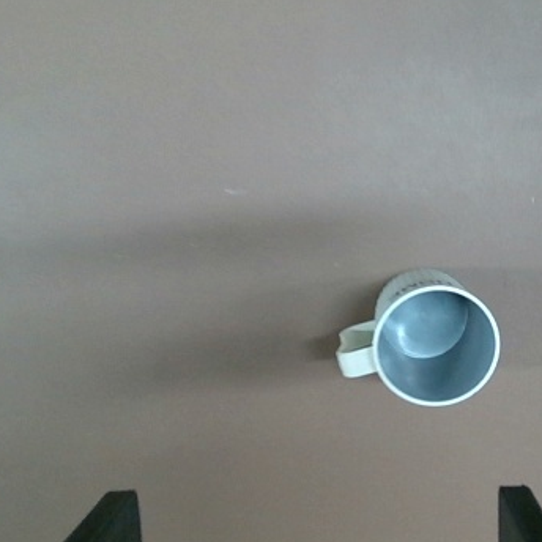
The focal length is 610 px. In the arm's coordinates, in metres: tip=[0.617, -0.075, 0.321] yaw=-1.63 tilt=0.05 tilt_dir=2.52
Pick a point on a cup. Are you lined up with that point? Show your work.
Cup: pixel (432, 339)
Where the gripper would land: (354, 284)
Gap right in the picture ≈ 0.063 m
Gap up in the picture ≈ -0.045 m
Picture right, in the arm's axes = (cos(yaw), sin(yaw)) = (cos(-1.63), sin(-1.63)) = (-0.059, -0.998)
Picture up, in the arm's axes = (-sin(yaw), cos(yaw)) = (0.998, -0.059)
Move = gap right × picture right + gap up × picture up = 0.063 × (-0.059, -0.998) + (-0.045) × (0.998, -0.059) = (-0.049, -0.060) m
Target = tip + move = (0.617, -0.075) + (-0.049, -0.060) = (0.568, -0.135) m
Distance to move = √((-0.049)² + (-0.060)²) = 0.077 m
Lined up (within 0.02 m)? 0.077 ≥ 0.02, so no
